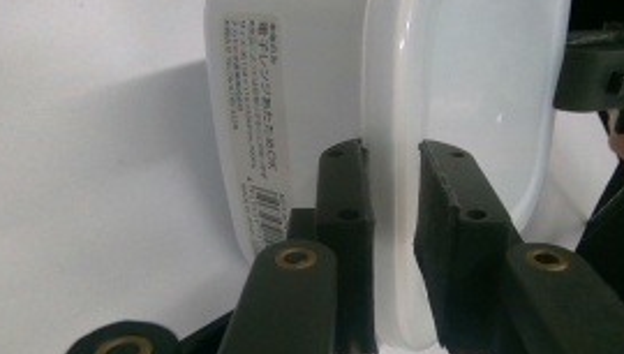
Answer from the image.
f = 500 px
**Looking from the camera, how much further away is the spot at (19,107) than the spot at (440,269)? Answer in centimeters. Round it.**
It's 5 cm farther away.

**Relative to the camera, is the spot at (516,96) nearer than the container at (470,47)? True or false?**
false

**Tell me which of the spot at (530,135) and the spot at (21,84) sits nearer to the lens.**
The spot at (21,84) is the nearer one.

